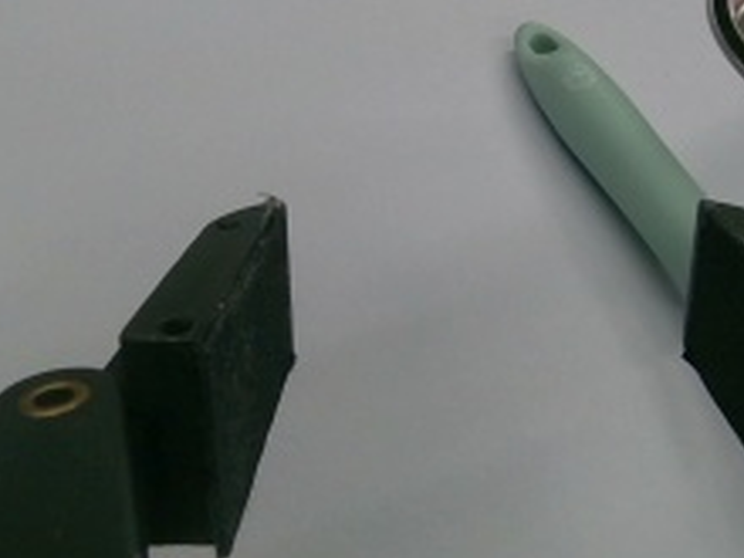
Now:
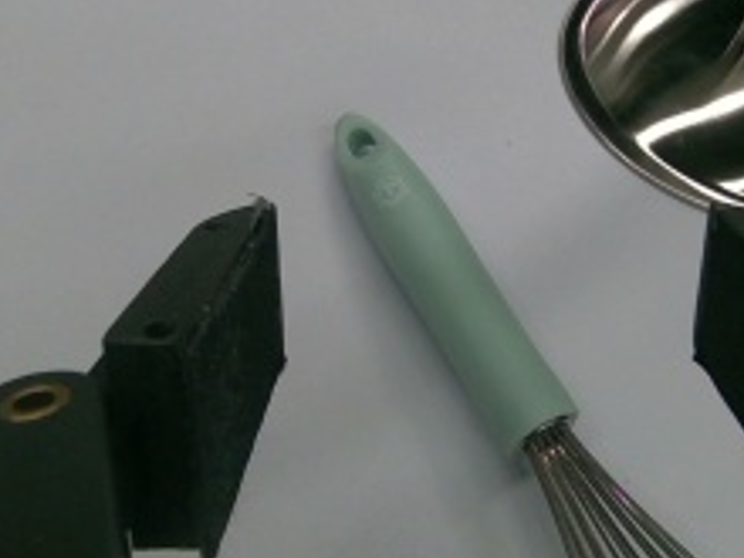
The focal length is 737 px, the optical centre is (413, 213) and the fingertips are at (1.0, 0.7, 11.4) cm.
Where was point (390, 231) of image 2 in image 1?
[578, 110]
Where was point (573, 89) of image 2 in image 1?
[724, 39]
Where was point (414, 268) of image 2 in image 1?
[602, 144]
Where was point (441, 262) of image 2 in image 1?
[629, 138]
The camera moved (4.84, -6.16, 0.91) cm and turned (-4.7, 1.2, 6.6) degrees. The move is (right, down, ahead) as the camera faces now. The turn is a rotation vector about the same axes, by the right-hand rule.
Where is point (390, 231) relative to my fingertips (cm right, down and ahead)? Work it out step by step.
Same point in image 1: (578, 110)
Lens distortion: small
Corrected for the turn = (578, 110) rotated by (4.7, -1.2, -6.6) degrees = (548, 30)
Disparity in y = 30 - 231 = -201 px
Pixels from centre = 30 - 213 = -183 px
Depth = (focal length · move down - pixels from centre · move ahead) / disparity = (737 · (-6.16) - (-183) · 0.91) / (-201) = (-4539.92 - (-166.53)) / (-201) = -4373.39 / (-201) = 21.8 cm
Right of the camera = (x - centre x) · depth / focal length = (390 - 413) · 21.8 / 737 = -0.7 cm
Down from the camera = (y - centre y) · depth / focal length = (231 - 213) · 21.8 / 737 = 0.5 cm
Offset = (right, down, depth) - fingertips = (-0.7, 0.5, 21.8) - (1.0, 0.7, 11.4) = (-1.7, -0.2, 10.4) cm
Between the fingers? no
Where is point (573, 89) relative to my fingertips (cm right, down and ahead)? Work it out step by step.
Same point in image 1: (724, 39)
Lens distortion: small
Corrected for the turn = (724, 39) rotated by (4.7, -1.2, -6.6) degrees = (688, -59)
Disparity in y = -59 - 89 = -148 px
Pixels from centre = -59 - 213 = -272 px
Depth = (focal length · move down - pixels from centre · move ahead) / disparity = (737 · (-6.16) - (-272) · 0.91) / (-148) = (-4539.92 - (-247.52)) / (-148) = -4292.4 / (-148) = 29.0 cm
Right of the camera = (x - centre x) · depth / focal length = (573 - 413) · 29.0 / 737 = 6.3 cm
Down from the camera = (y - centre y) · depth / focal length = (89 - 213) · 29.0 / 737 = -4.9 cm
Offset = (right, down, depth) - fingertips = (6.3, -4.9, 29.0) - (1.0, 0.7, 11.4) = (5.3, -5.6, 17.6) cm
Between the fingers? no
